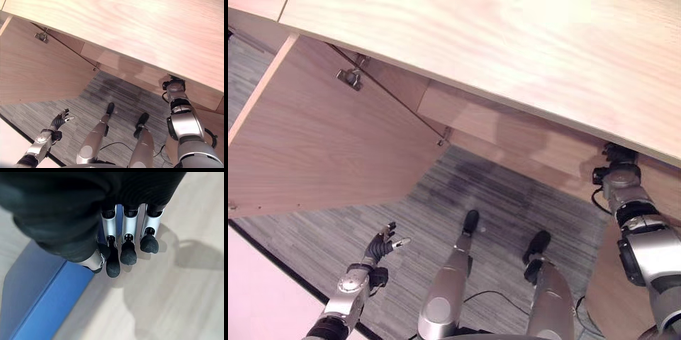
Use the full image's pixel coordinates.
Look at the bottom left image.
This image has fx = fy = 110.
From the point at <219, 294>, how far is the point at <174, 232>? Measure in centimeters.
8.8 cm
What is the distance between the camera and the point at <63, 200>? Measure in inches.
1.7 in
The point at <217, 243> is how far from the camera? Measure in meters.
0.118 m
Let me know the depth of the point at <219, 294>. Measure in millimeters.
100 mm
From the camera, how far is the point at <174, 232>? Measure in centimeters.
15.2 cm
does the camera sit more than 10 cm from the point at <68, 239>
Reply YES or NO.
NO
